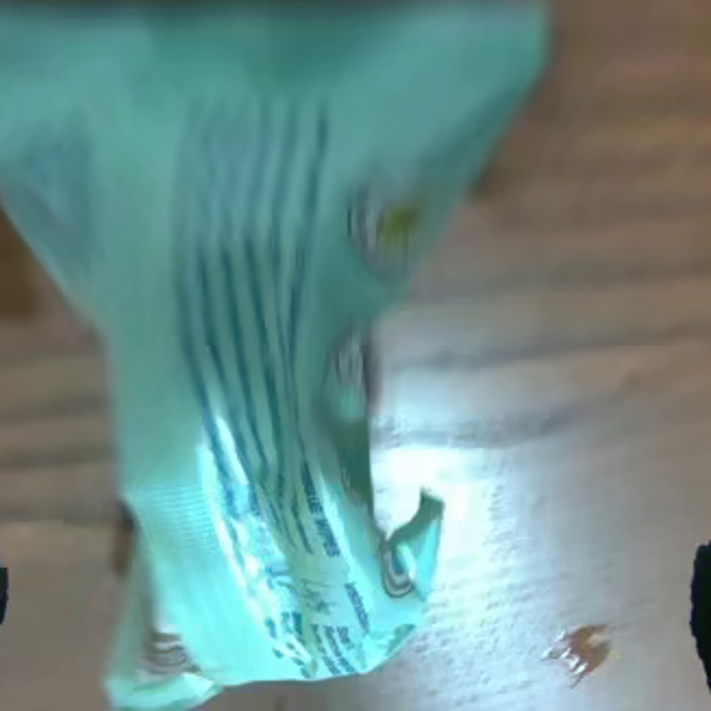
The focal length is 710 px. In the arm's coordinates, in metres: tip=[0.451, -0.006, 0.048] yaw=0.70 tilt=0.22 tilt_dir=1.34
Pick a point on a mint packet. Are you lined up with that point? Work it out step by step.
Mint packet: pixel (218, 109)
Where the gripper would land: (337, 564)
Error right in the picture ≈ -0.014 m
Error up in the picture ≈ 0.058 m
Picture right, in the arm's axes = (cos(yaw), sin(yaw)) = (cos(0.70), sin(0.70)) = (0.765, 0.644)
Picture up, in the arm's axes = (-sin(yaw), cos(yaw)) = (-0.644, 0.765)
Move = error right * picture right + error up * picture up = -0.014 * (0.765, 0.644) + 0.058 * (-0.644, 0.765) = (-0.048, 0.035) m
Target = tip + move = (0.451, -0.006) + (-0.048, 0.035) = (0.403, 0.029) m
Length of the move = sqrt((-0.048)^2 + 0.035^2) = 0.059 m
Lined up (within 0.02 m)? 0.059 >= 0.02, so no
